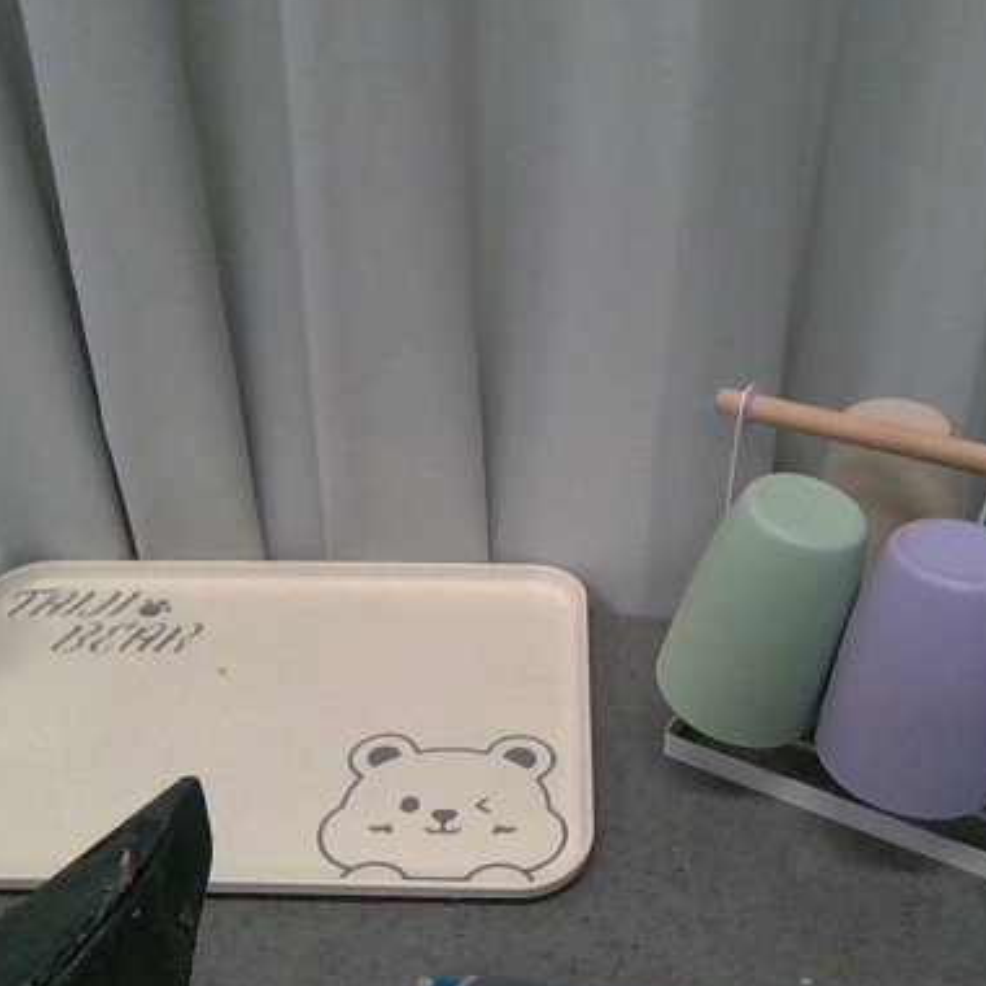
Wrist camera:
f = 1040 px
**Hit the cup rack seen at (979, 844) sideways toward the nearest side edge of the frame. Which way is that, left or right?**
right

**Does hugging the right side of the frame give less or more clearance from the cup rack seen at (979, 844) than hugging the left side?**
less

